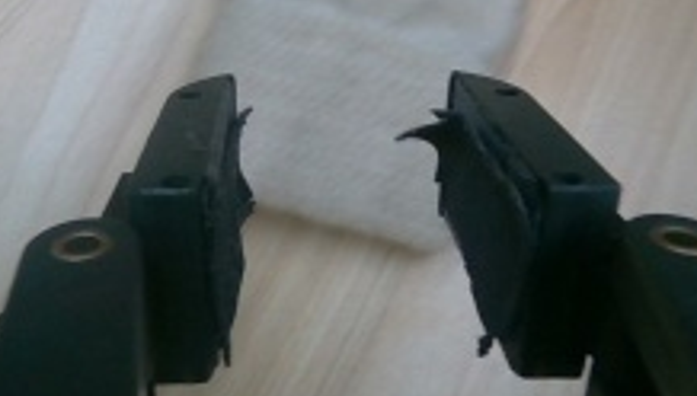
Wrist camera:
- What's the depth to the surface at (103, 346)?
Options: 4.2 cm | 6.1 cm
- 6.1 cm
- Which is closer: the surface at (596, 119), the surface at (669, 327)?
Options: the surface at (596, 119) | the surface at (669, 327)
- the surface at (669, 327)
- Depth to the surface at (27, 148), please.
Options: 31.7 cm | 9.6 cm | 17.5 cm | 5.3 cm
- 17.5 cm
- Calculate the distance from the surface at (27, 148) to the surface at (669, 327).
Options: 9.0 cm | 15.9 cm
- 15.9 cm
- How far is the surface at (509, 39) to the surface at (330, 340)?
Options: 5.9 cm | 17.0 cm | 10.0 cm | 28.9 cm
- 10.0 cm
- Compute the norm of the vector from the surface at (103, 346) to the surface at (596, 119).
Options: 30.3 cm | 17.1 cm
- 17.1 cm
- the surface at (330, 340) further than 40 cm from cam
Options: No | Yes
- No
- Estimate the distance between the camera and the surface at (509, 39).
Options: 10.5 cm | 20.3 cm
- 20.3 cm
